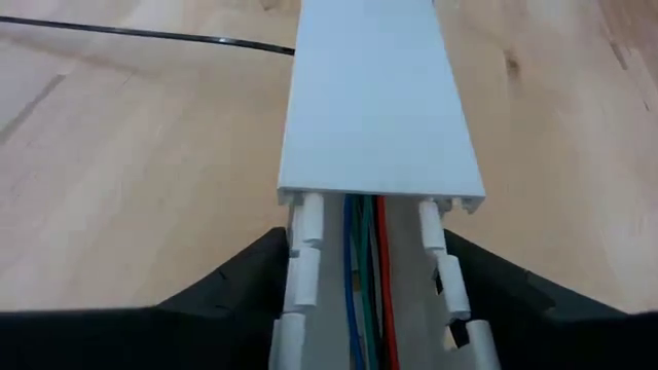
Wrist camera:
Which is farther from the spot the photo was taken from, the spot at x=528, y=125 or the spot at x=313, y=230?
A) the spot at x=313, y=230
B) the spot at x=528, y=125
B
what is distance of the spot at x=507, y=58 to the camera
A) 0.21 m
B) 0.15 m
A
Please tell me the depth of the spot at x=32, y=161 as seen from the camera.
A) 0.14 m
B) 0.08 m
A
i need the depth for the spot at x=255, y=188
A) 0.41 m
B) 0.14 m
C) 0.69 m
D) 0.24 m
B
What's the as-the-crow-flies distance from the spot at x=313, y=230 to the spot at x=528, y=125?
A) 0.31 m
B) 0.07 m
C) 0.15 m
C
